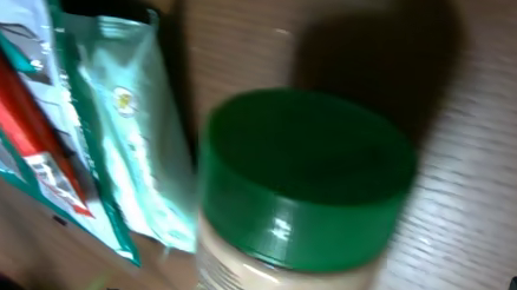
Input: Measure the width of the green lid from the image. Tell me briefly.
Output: That'd be about 5.7 cm.
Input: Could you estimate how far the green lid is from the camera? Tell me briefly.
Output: Estimated at 10.3 cm.
